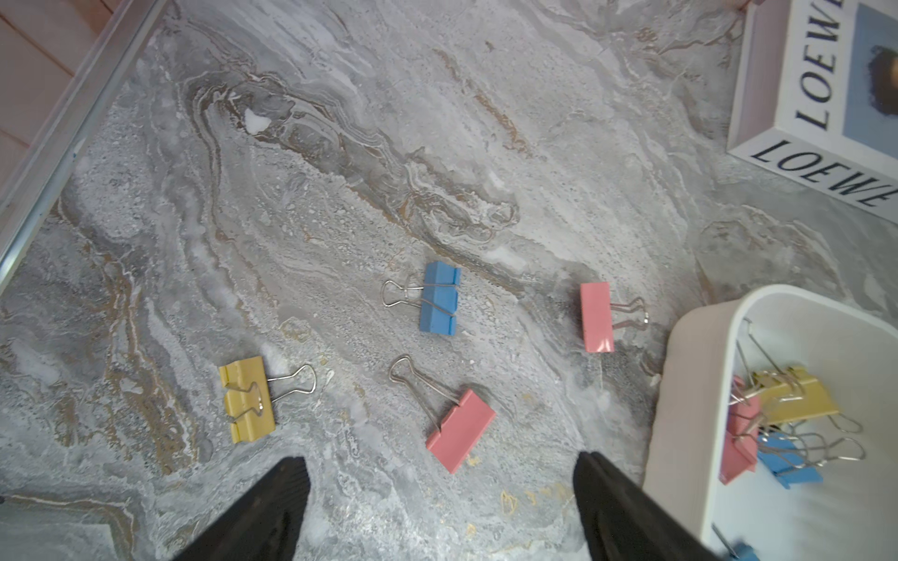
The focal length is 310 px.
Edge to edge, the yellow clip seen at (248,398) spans 31 mm.
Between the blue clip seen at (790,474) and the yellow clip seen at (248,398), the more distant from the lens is the blue clip.
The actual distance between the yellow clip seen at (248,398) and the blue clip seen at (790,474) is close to 417 mm.
